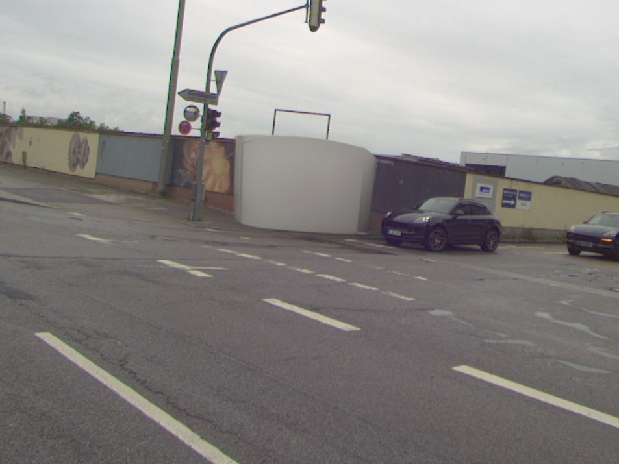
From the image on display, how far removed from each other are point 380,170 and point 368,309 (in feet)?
43.8

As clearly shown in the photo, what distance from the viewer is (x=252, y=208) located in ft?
69.1

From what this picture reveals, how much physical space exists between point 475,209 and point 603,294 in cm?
746

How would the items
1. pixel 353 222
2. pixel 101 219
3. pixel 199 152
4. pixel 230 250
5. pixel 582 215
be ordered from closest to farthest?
pixel 230 250 < pixel 101 219 < pixel 353 222 < pixel 199 152 < pixel 582 215

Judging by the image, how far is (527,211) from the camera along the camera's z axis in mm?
28302

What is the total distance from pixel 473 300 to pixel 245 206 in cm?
1223

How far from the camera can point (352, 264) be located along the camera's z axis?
13204mm

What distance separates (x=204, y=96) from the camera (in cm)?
1863

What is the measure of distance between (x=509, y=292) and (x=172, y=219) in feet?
34.5

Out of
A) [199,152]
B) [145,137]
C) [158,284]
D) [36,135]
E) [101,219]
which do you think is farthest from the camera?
[36,135]

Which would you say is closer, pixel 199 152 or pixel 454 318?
pixel 454 318

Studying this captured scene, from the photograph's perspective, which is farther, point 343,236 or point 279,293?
point 343,236

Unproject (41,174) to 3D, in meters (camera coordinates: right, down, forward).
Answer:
(-12.56, -2.62, 31.16)

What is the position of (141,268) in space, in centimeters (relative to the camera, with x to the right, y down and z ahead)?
(-240, 50, 947)

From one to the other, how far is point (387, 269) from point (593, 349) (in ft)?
18.4

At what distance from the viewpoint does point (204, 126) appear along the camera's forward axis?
18.8m

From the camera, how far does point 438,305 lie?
9.43 metres

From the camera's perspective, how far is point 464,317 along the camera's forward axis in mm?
8759

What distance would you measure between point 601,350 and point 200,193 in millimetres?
13428

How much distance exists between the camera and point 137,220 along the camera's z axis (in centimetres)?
1745

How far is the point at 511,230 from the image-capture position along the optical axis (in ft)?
90.4

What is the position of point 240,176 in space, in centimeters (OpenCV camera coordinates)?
(-226, -180, 2152)

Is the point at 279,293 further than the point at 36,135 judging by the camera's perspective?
No
